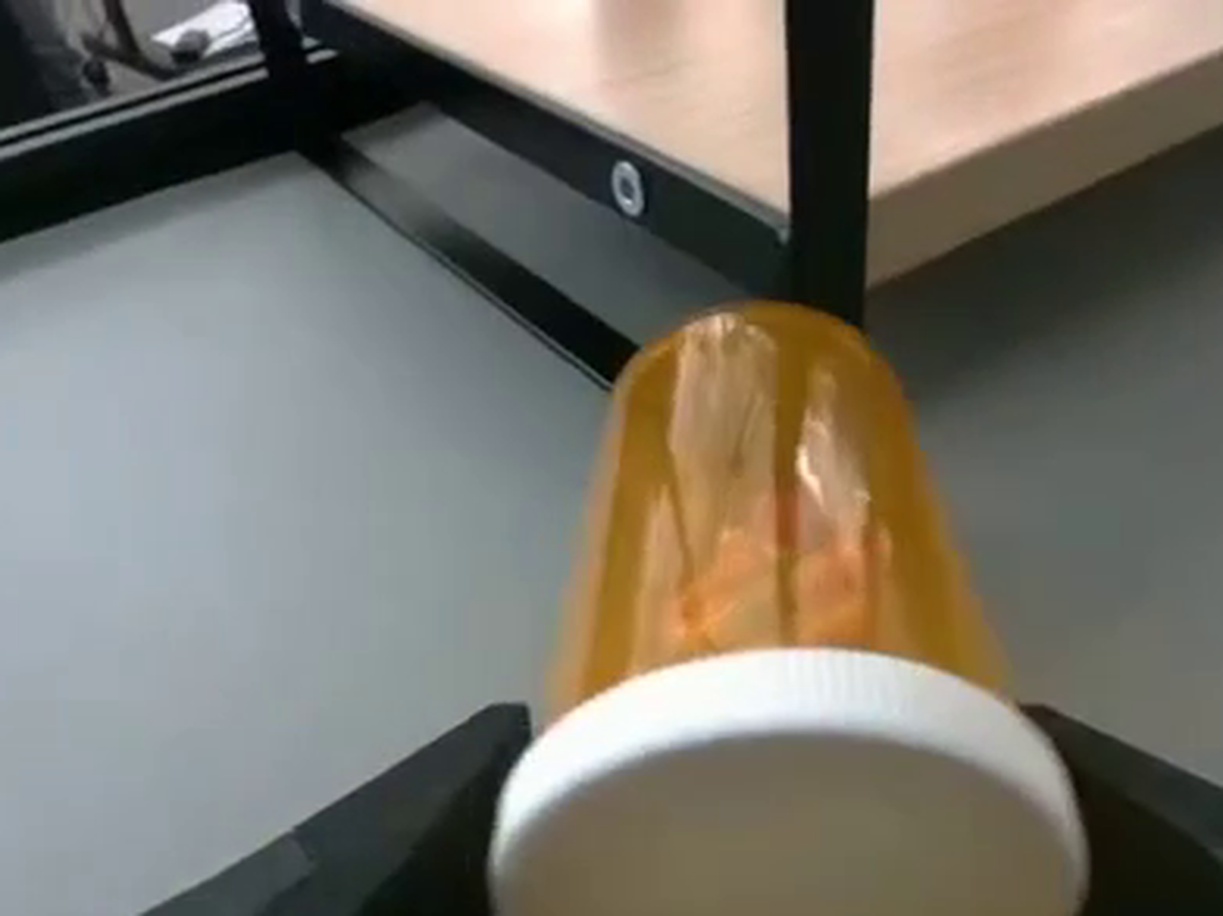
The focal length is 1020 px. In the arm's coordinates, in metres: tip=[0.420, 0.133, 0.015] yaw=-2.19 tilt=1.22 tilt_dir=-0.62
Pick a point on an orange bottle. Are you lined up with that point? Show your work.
Orange bottle: at (745, 536)
Going straight down, the gripper lands at: (771, 748)
Offset right in the picture ≈ -0.003 m
Offset up in the picture ≈ -0.002 m
Picture right, in the arm's axes = (cos(yaw), sin(yaw)) = (cos(-2.19), sin(-2.19)) = (-0.580, -0.814)
Picture up, in the arm's axes = (-sin(yaw), cos(yaw)) = (0.814, -0.580)
Move = offset right * picture right + offset up * picture up = -0.003 * (-0.580, -0.814) + (-0.002) * (0.814, -0.580) = (0.000, 0.004) m
Goal = tip + move = (0.420, 0.133) + (0.000, 0.004) = (0.420, 0.137) m
Length of the move = sqrt(0.000^2 + 0.004^2) = 0.004 m
Lined up (within 0.02 m)? 0.004 < 0.02, so yes
